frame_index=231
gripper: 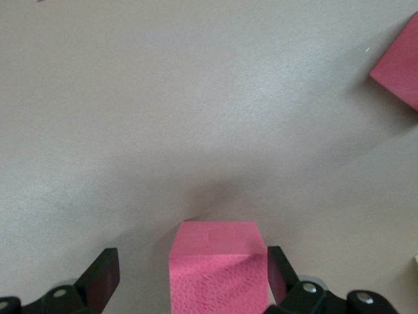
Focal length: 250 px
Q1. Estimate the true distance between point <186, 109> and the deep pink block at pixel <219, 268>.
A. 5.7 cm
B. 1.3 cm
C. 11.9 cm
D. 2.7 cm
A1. C.

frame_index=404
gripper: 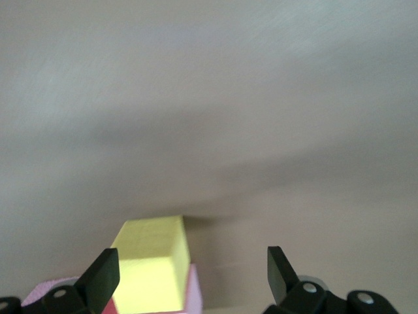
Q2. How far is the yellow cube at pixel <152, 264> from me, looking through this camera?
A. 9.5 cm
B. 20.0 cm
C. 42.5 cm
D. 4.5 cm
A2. B.

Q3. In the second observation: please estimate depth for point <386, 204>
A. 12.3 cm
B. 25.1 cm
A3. B.

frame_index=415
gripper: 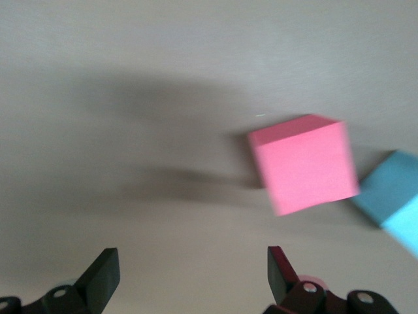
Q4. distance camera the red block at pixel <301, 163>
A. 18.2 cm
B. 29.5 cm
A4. A.

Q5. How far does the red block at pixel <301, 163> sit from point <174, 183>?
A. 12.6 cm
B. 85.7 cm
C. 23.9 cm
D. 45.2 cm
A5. A.

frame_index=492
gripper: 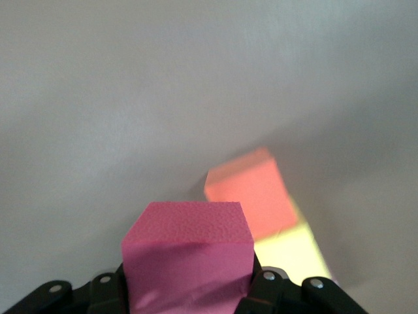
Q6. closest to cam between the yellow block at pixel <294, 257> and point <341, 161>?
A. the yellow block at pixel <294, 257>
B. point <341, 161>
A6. A.

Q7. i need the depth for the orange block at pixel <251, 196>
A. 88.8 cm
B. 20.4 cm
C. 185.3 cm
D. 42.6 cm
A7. B.

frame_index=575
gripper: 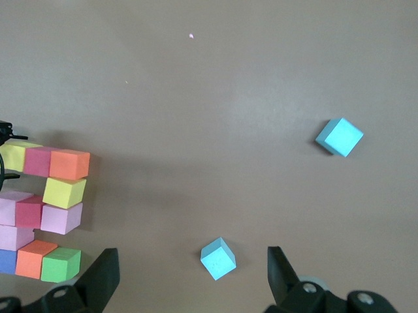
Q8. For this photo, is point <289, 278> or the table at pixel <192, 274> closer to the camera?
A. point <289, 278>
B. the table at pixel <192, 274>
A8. A.

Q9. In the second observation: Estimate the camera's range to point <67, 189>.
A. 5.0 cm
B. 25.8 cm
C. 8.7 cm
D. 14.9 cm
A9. B.

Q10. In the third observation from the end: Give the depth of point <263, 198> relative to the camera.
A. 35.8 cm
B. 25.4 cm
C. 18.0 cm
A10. B.

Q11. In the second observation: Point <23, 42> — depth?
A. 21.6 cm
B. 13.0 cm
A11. A.

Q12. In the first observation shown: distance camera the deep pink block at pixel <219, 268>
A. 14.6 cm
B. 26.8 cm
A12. A.

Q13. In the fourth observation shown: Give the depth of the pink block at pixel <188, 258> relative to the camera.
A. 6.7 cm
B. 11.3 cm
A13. B.

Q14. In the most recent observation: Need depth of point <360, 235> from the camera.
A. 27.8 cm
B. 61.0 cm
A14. B.

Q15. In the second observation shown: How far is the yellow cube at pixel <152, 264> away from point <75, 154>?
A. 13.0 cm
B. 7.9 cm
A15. A.

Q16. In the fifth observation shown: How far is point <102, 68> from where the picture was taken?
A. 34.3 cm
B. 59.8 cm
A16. B.

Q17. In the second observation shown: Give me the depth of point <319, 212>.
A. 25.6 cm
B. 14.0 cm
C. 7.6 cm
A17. A.

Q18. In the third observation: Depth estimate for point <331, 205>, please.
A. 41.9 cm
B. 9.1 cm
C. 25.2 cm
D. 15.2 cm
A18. C.

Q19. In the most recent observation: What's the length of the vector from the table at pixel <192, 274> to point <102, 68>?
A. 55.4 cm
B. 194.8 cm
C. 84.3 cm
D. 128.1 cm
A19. A.

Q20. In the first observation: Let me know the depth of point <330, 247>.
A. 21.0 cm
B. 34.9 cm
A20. A.

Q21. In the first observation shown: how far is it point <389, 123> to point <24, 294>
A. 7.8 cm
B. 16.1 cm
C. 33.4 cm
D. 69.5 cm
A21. C.

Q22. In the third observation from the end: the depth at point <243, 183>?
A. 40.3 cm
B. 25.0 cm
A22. B.

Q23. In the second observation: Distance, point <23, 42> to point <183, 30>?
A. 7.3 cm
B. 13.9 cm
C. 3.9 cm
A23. B.

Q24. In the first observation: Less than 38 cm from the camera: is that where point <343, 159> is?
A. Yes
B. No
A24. A.

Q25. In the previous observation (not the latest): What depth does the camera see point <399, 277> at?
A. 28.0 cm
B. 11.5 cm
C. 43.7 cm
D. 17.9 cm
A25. A.

